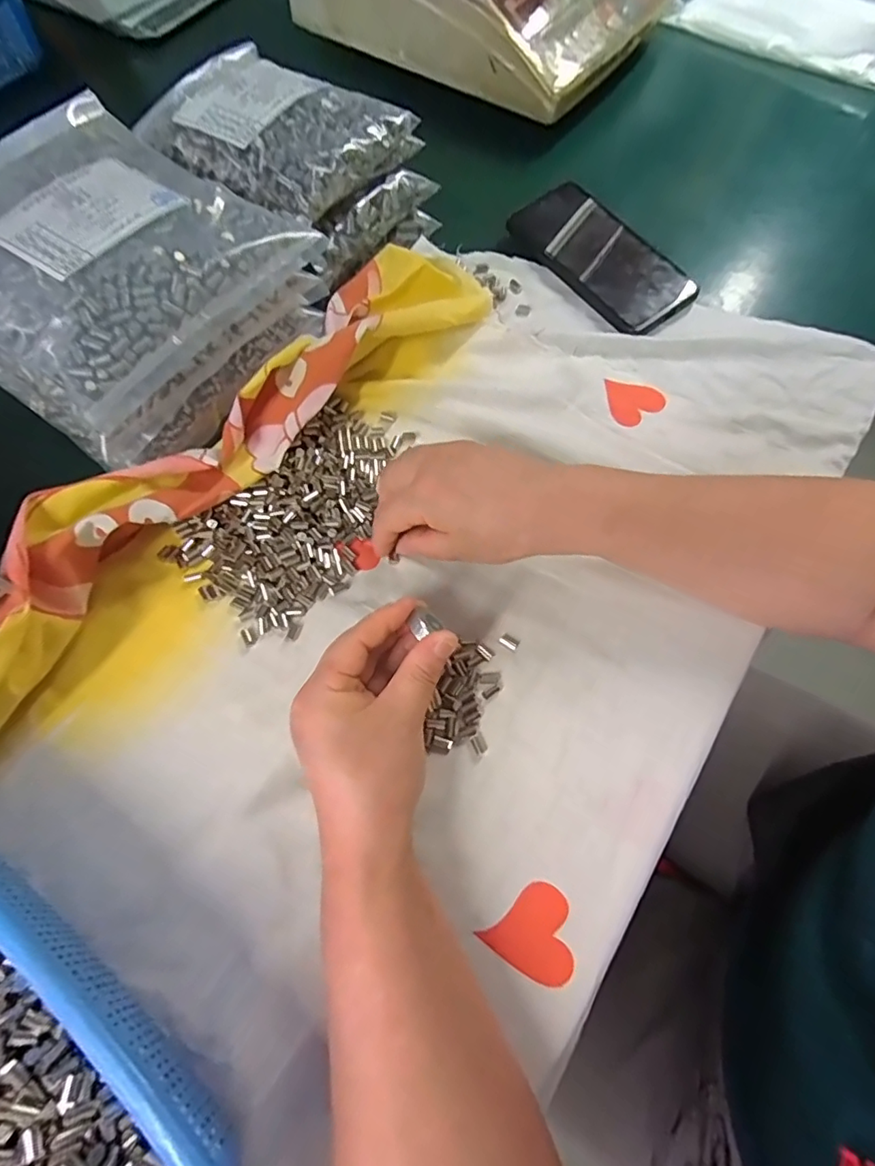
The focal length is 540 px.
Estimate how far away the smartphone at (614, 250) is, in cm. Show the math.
Edges: (530, 202), (671, 318)
Actual size parallel to the image plane ≈ 15.3 cm
Apparent size = √((671 - 530)² + (318 - 202)²) = 183 px
Distance from the camera = focal length × actual size / apparent size = 540 × 15.3 / 183 = 45.1 cm
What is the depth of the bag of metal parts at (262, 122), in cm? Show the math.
Edges: (136, 124), (421, 148)
Actual size parallel to the image plane ≈ 21.1 cm
Apparent size = √((421 - 136)² + (148 - 124)²) = 286 px
Distance from the camera = focal length × actual size / apparent size = 540 × 21.1 / 286 = 39.8 cm
